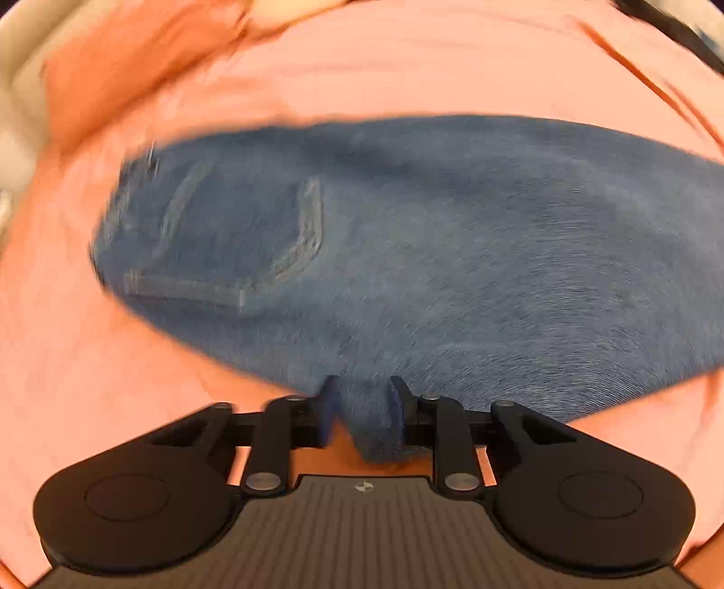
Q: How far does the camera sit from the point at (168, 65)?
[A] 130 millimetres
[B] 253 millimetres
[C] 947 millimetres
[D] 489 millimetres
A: D
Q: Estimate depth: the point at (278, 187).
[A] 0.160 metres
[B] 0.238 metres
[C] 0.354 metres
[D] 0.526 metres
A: B
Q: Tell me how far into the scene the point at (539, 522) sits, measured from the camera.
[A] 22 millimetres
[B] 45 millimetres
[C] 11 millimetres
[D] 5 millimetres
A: B
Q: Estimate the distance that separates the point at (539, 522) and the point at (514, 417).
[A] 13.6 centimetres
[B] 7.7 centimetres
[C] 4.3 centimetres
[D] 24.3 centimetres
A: C
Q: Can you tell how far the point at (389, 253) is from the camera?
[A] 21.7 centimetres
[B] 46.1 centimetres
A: A
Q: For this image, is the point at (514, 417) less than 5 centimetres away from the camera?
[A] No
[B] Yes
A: A
